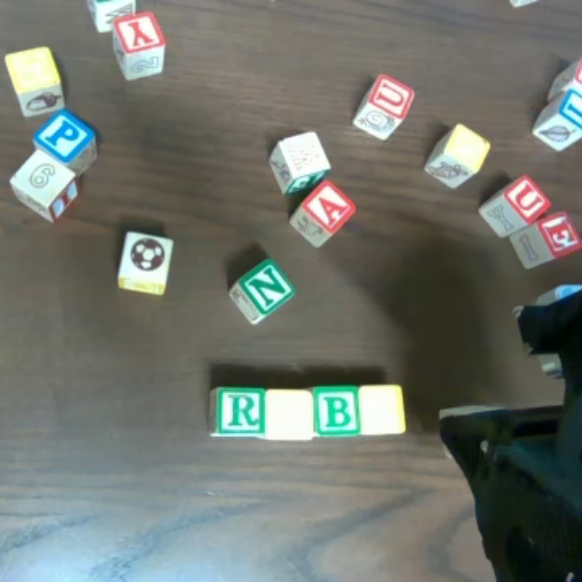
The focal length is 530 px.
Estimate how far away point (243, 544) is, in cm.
32.6
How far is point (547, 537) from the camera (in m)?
0.072
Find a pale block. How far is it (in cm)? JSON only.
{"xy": [139, 42], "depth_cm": 36.6}
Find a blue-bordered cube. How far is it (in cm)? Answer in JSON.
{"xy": [63, 138], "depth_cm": 33.9}
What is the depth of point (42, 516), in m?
0.312
